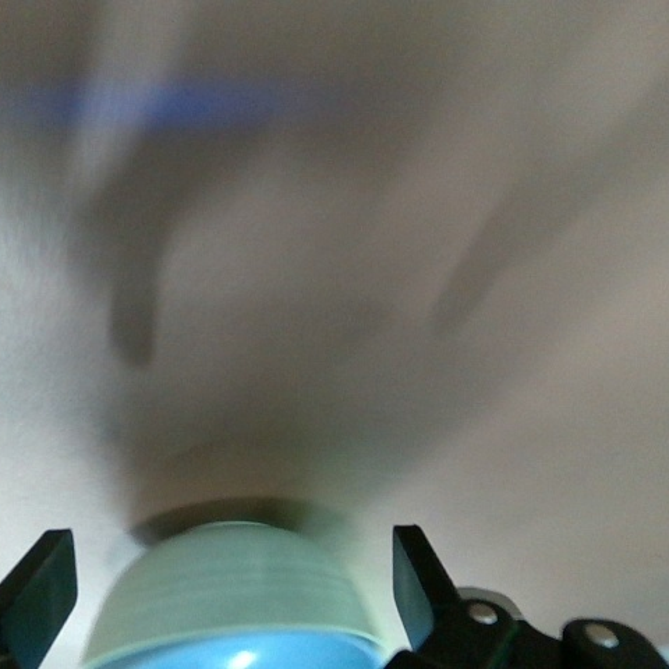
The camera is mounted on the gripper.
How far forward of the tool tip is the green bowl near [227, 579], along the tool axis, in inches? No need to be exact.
2 inches ahead.
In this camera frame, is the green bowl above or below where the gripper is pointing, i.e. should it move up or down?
Head down to aim at the green bowl.
